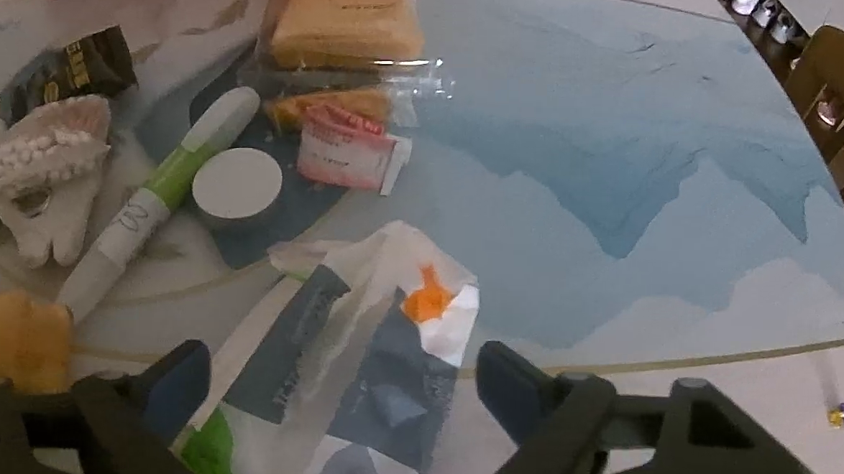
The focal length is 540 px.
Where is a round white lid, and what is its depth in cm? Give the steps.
Location: (239, 182)
Opposite edges: (193, 184), (281, 184)
Apparent span = 281 - 193 = 88 px
Physical span: about 3.9 cm
Distance from the camera = focal length * physical span / apparent span = 540 * 3.9 / 88 = 23.9 cm
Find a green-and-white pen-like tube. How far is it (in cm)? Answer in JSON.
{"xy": [219, 127], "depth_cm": 23.6}
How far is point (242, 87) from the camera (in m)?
0.254
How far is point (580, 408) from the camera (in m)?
0.078
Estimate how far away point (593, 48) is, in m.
0.305
